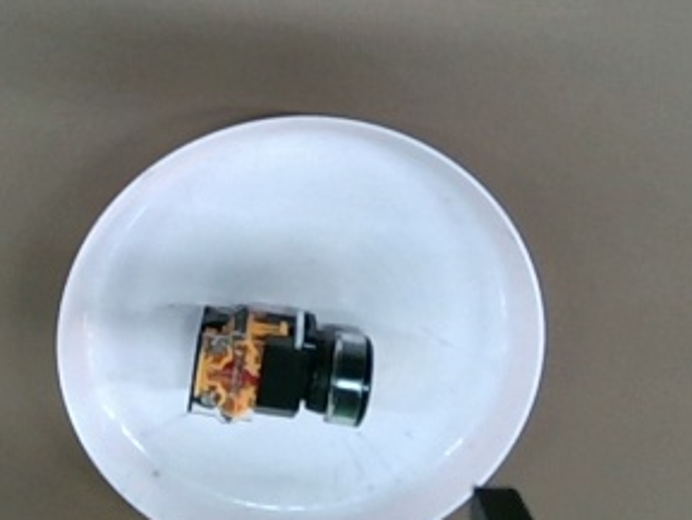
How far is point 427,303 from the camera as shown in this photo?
1.226 ft

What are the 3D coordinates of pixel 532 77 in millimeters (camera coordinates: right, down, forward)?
(69, -69, 349)

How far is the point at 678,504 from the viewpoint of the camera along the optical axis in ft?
1.379

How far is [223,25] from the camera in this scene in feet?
1.079

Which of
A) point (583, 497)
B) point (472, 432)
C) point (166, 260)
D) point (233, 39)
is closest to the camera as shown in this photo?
point (233, 39)

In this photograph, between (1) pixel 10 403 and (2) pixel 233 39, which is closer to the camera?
(2) pixel 233 39

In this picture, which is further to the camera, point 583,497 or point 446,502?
point 583,497

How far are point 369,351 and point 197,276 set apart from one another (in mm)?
72

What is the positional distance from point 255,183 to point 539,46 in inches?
4.63

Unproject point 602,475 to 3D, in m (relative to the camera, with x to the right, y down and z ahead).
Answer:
(0.107, 0.090, 0.411)

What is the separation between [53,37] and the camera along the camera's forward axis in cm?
32.3

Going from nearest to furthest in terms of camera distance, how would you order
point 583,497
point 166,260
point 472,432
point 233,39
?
1. point 233,39
2. point 166,260
3. point 472,432
4. point 583,497

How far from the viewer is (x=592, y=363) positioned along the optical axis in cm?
39.3

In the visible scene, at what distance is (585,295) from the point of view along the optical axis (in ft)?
1.253

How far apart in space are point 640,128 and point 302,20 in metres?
0.136

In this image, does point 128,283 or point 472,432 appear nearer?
point 128,283

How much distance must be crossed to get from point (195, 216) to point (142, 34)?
7.1 centimetres

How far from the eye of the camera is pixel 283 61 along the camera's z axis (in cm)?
33.6

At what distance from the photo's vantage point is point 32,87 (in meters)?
0.328

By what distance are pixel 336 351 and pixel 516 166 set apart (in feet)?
0.322

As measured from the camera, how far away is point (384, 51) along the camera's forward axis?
339mm

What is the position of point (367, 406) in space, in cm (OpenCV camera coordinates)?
(0.8, 5.9, 38.6)

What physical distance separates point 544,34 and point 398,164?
72mm
